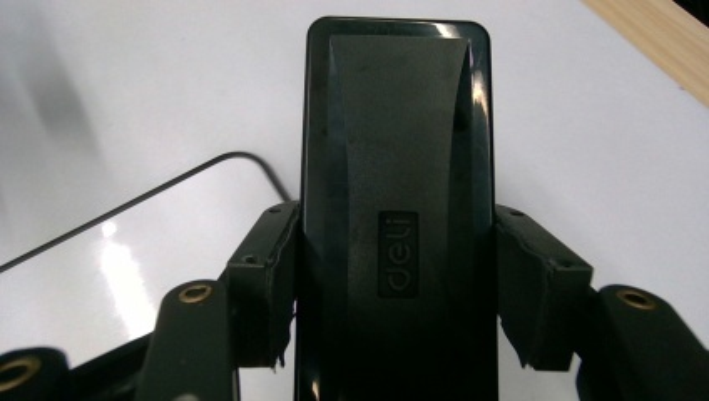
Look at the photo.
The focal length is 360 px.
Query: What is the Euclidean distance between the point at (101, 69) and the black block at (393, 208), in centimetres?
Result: Best guess: 23.2 cm.
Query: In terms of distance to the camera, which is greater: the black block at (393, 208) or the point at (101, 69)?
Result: It would be the point at (101, 69).
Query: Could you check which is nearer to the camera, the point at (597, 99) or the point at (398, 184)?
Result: It looks like the point at (398, 184) is nearer.
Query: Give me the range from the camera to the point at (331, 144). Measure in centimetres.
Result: The camera is 8.0 cm from the point at (331, 144).
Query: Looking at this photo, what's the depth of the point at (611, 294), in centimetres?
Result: About 6.0 cm from the camera.
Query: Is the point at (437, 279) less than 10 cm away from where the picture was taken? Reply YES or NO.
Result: YES
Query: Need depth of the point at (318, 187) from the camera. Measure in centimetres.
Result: 7.9 cm, roughly.
